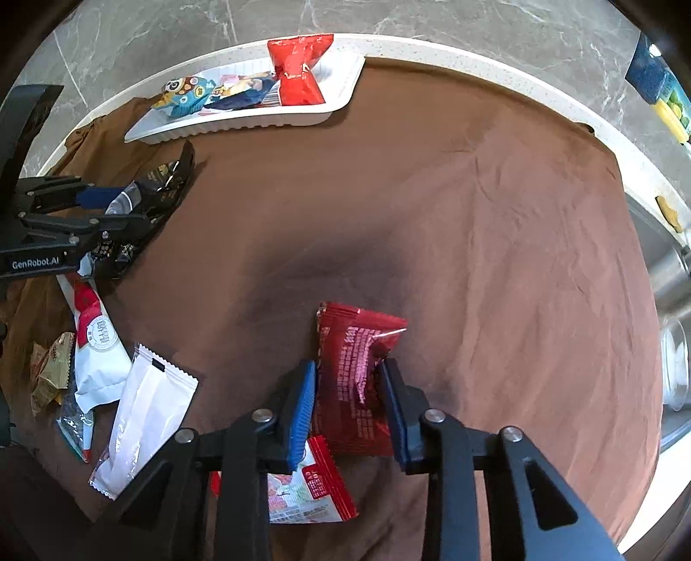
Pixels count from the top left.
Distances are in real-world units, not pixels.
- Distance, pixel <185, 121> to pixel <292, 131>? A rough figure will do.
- approximately 11 cm
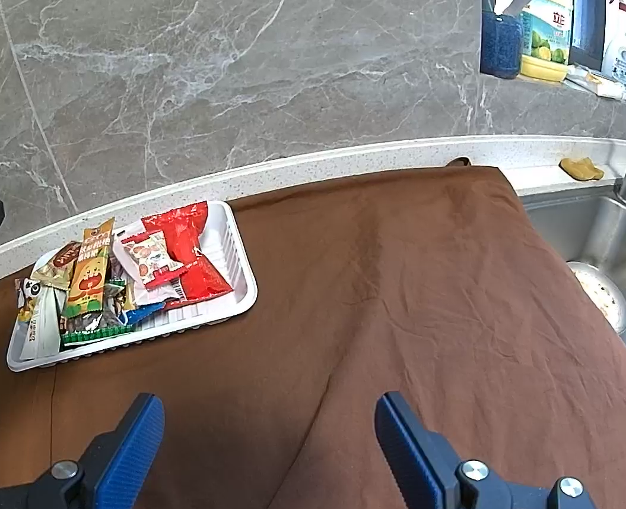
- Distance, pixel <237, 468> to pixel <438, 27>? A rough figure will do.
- approximately 54 cm
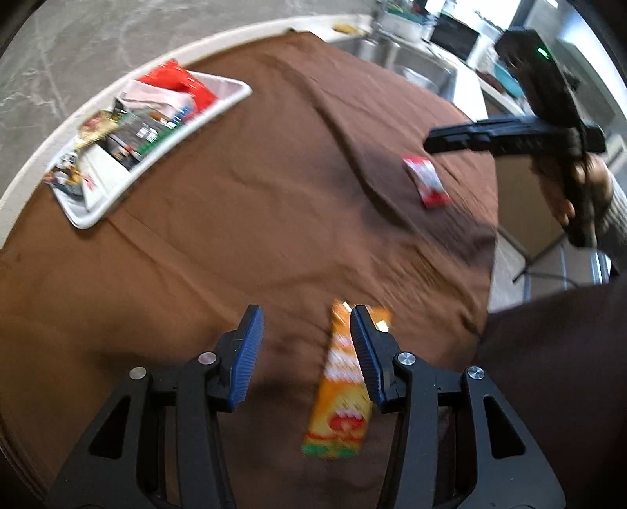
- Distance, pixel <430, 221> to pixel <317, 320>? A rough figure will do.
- approximately 18 cm
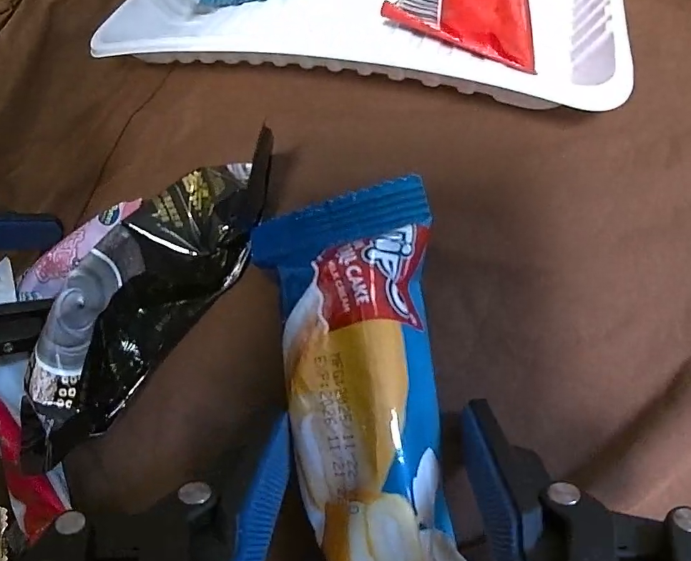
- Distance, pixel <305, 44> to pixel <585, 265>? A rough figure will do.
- approximately 13 cm
